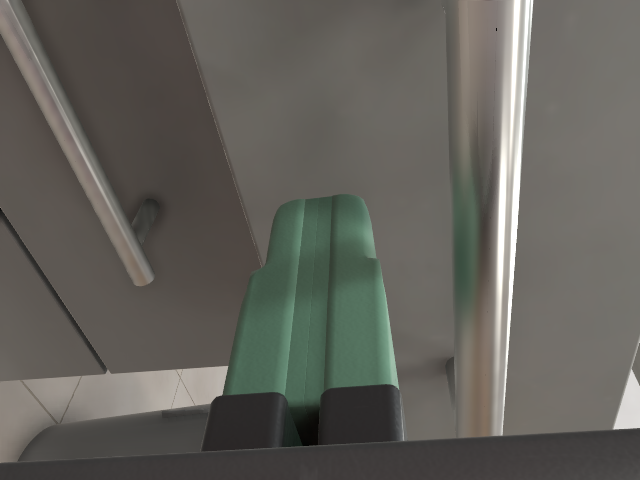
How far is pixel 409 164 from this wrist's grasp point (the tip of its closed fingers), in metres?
0.03

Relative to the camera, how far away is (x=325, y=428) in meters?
0.07

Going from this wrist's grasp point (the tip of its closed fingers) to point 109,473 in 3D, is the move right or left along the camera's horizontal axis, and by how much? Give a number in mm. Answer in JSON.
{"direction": "left", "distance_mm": 29}

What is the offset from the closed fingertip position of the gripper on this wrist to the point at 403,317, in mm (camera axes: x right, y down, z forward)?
(24, 20, 45)

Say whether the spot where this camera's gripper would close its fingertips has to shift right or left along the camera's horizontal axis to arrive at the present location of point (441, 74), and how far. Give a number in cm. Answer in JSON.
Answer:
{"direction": "right", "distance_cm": 2.4}

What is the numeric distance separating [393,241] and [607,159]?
2.28 inches

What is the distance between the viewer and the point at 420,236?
0.507ft

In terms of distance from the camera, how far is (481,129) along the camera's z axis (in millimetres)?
85

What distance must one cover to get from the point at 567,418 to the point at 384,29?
164mm

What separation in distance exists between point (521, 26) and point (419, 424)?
0.566 ft

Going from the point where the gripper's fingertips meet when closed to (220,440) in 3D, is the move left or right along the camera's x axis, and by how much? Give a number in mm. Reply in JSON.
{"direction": "left", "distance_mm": 17}

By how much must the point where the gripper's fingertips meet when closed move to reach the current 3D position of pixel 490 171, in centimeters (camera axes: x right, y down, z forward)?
(2.4, -1.6, -4.2)

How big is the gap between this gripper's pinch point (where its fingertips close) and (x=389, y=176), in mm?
28

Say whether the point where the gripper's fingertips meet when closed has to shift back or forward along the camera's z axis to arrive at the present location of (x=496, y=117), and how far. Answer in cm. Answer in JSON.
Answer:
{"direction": "back", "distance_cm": 4.8}

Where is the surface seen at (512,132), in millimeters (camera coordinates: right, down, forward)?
(30, -17, 85)

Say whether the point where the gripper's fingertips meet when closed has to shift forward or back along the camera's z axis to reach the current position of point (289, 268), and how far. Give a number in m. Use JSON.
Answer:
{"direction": "back", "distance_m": 0.030}

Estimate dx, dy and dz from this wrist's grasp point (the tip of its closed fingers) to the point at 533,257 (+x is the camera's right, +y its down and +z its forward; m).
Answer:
(0.058, 0.000, 0.026)

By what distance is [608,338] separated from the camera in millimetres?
178

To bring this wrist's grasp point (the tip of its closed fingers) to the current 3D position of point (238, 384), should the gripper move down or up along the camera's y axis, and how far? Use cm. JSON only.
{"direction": "down", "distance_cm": 1.7}

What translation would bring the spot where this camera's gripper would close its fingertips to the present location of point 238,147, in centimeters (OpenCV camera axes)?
(-2.4, -2.8, 0.8)
